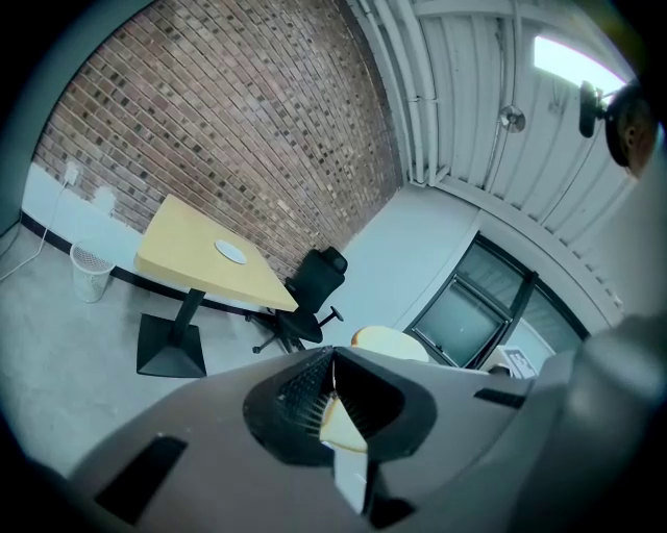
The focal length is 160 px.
- For this image, determine the depth of the spot at pixel 266,193.
a. 178 cm b. 37 cm c. 63 cm d. 106 cm
- d
- Distance of the spot at pixel 299,245 from the lens?
a. 156 cm b. 100 cm
- a
- From the camera, how far is the spot at pixel 290,378?
a. 13 cm b. 28 cm c. 60 cm d. 6 cm
- d
